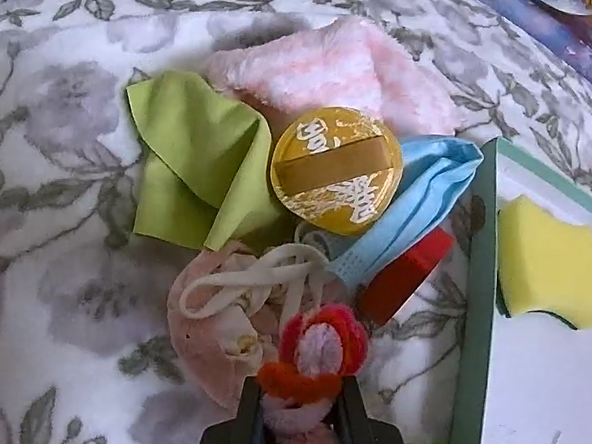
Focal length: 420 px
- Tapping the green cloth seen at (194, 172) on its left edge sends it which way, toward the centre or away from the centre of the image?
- Toward the centre
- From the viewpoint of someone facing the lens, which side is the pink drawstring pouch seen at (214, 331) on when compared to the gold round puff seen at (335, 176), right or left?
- Right
